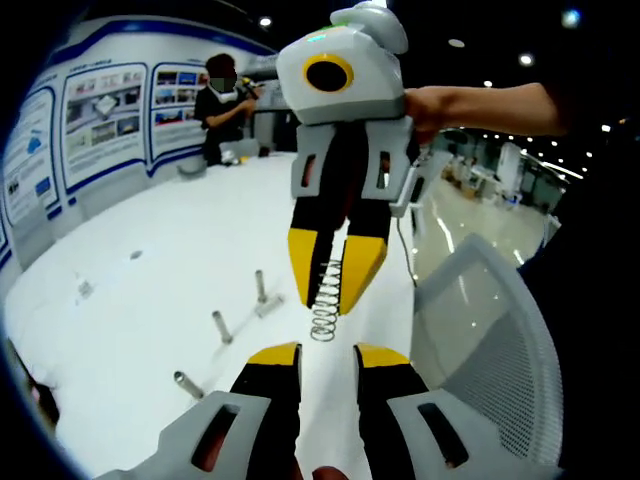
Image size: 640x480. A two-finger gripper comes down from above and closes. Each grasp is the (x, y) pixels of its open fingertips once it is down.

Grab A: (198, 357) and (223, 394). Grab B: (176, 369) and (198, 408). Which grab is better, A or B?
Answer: B

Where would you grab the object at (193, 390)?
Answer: [[180, 391], [198, 381]]

